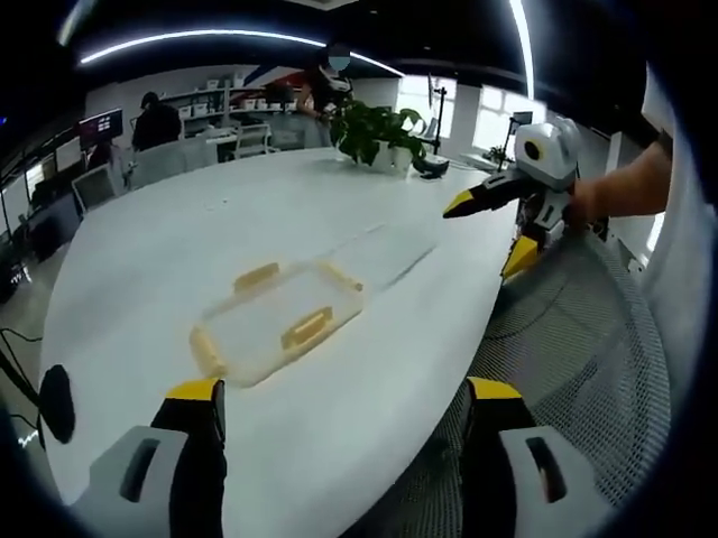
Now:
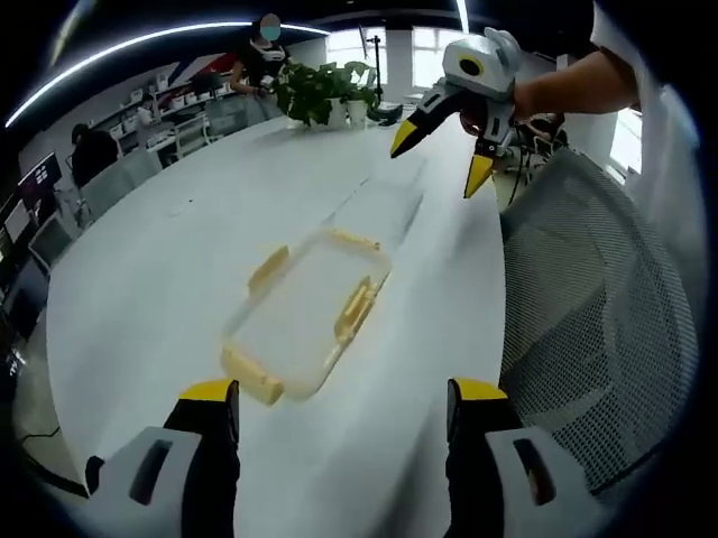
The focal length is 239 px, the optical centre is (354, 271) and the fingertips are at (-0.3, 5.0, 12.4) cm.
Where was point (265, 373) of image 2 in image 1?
[216, 355]
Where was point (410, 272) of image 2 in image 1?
[378, 317]
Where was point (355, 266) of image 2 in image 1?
[324, 294]
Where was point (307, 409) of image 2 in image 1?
[238, 396]
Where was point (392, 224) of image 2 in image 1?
[383, 271]
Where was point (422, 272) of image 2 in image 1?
[390, 320]
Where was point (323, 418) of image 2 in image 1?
[250, 409]
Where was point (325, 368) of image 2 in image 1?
[267, 370]
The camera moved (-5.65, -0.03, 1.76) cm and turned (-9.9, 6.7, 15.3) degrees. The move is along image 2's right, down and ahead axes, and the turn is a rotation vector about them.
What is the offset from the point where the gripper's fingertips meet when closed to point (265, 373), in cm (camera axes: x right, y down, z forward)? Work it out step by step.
Same point in image 1: (216, 355)
Lens distortion: too large to triangulate
Depth ≈ 16.6 cm
Right of the camera ≈ -7.0 cm
Down from the camera ≈ 8.1 cm
Offset = (right, down, depth) − fingertips = (-7.0, 8.1, 16.6) − (-0.3, 5.0, 12.4) = (-6.7, 3.1, 4.2) cm
Between the fingers? no
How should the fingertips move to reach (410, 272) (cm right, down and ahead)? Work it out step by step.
Same point in image 1: (378, 317)
Lens distortion: small
Corrected for the turn = (378, 317) rotated by (9.9, -6.7, -15.3) degrees = (356, 271)
Disparity in x = 356 − 410 = -54 px
Pixels from centre = 356 − 354 = 2 px
Depth = (focal length × move right − pixels from centre × move ahead) ÷ disparity = (239 × (-5.65) − 2 × 1.76) ÷ (-54) = (-1350.35 − 3.52) ÷ (-54) = -1353.87 ÷ (-54) = 25.1 cm
Right of the camera = (x − centre x) × depth ÷ focal length = (410 − 354) × 25.1 ÷ 239 = 5.9 cm
Down from the camera = (y − centre y) × depth ÷ focal length = (272 − 271) × 25.1 ÷ 239 = 0.1 cm
Offset = (right, down, depth) − fingertips = (5.9, 0.1, 25.1) − (-0.3, 5.0, 12.4) = (6.2, -4.9, 12.7) cm
Between the fingers? no
